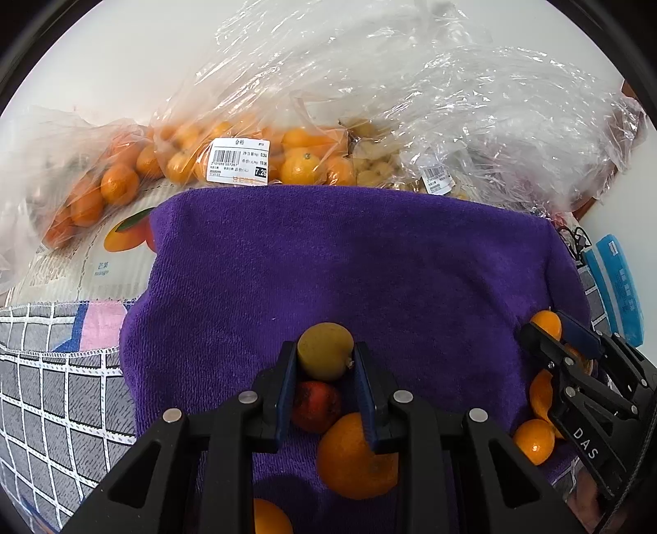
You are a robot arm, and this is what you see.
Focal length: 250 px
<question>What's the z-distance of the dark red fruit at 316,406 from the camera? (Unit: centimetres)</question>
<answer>about 9.9 cm</answer>
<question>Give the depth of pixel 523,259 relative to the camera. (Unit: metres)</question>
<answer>about 0.183 m</answer>
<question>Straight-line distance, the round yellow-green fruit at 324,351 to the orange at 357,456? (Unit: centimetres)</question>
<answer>about 4.8 cm</answer>
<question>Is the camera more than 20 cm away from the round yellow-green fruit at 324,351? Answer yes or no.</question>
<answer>no</answer>
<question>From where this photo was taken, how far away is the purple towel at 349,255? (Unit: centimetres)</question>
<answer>about 15.9 cm</answer>
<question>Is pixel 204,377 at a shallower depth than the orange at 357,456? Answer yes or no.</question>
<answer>no</answer>
